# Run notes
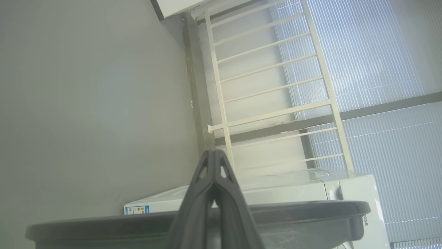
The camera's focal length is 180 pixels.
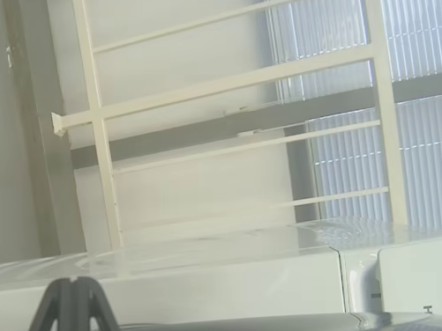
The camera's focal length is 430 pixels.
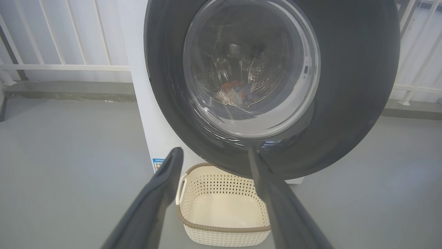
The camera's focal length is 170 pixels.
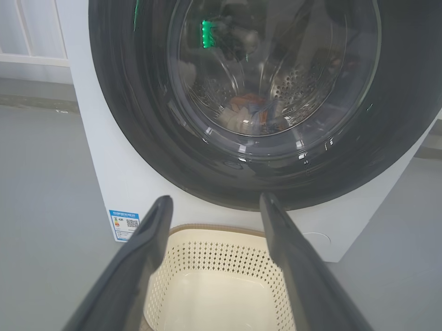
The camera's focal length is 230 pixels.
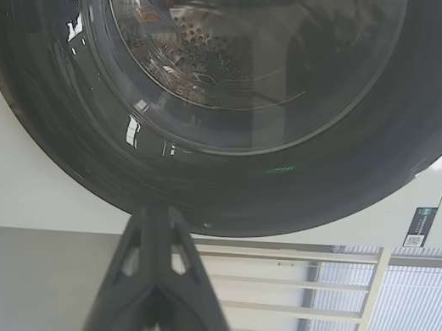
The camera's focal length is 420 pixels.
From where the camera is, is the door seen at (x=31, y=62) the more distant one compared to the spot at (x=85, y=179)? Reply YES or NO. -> NO
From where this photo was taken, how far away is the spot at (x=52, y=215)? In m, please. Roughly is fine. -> 0.52 m
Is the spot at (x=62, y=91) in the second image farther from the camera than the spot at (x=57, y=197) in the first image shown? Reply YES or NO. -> YES
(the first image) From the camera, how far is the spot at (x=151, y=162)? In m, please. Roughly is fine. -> 0.82 m
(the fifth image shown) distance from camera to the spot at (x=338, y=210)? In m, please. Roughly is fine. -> 0.45 m
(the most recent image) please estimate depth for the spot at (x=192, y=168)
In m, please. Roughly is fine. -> 0.46 m
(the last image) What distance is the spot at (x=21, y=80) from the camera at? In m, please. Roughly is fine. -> 0.37 m
